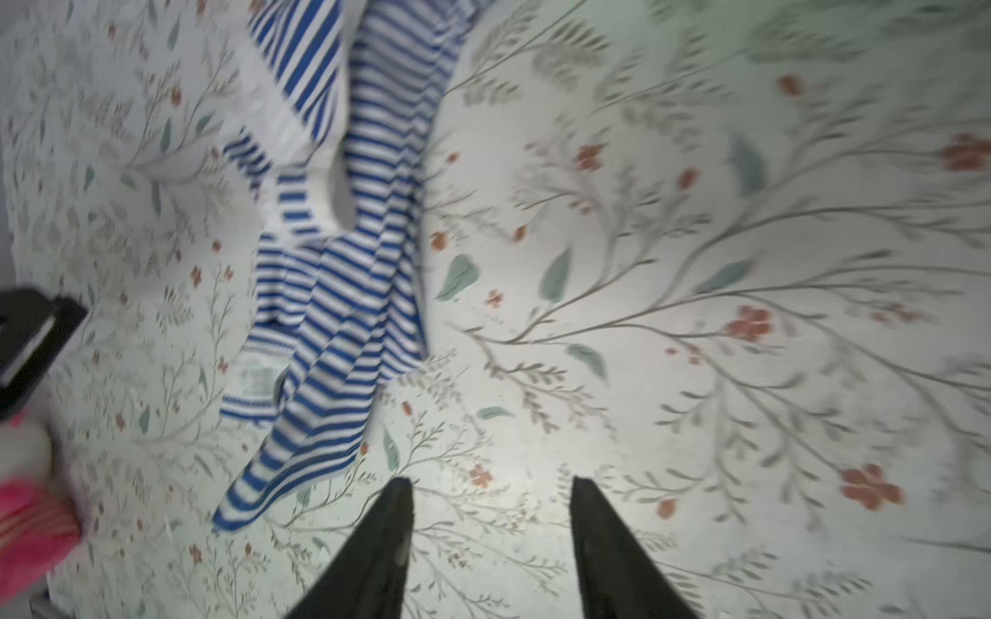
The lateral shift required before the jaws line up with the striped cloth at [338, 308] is 8.5 centimetres to the left.
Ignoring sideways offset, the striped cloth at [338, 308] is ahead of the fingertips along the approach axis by 11.3 centimetres.
